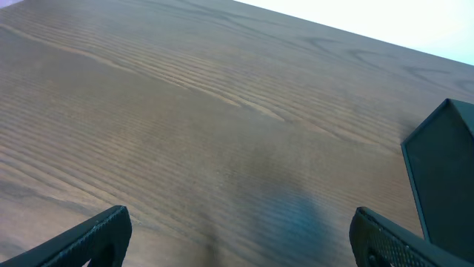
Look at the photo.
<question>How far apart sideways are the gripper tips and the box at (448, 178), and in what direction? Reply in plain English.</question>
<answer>The arm's lateral step to align the jaws with the box at (448, 178) is 19.8 cm to the right.</answer>
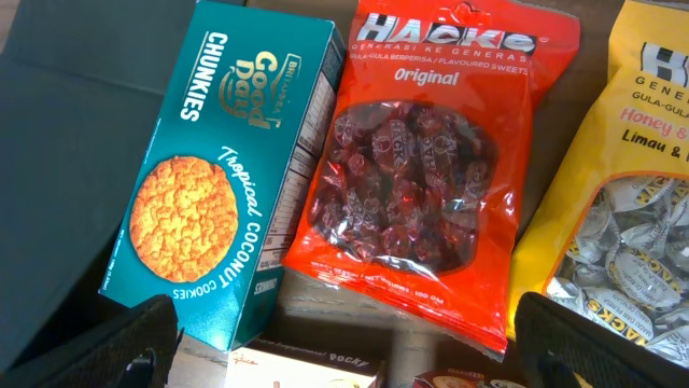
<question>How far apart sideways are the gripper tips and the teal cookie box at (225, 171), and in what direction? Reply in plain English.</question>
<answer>The arm's lateral step to align the jaws with the teal cookie box at (225, 171) is 5.6 cm to the left.</answer>
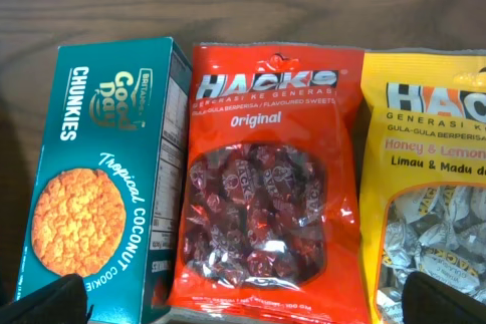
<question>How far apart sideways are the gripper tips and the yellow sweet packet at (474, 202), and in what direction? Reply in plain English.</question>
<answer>The arm's lateral step to align the jaws with the yellow sweet packet at (474, 202) is 10.7 cm to the right.</answer>
